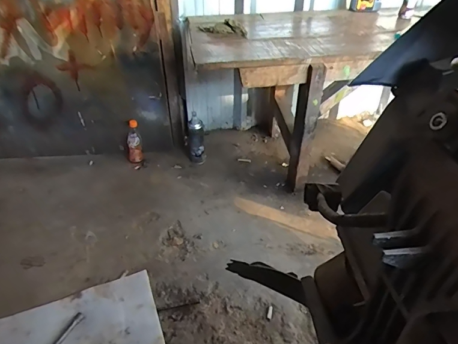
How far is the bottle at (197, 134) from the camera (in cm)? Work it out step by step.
Opposite edges: (194, 111), (197, 163)
Physical size ≈ 23.3 cm
Size in pixels = √((197 − 194)² + (163 − 111)²) = 52 px
Focal length ≈ 360 px
Depth = focal length × physical size / size in pixels = 360 × 23.3 / 52 = 161.3 cm
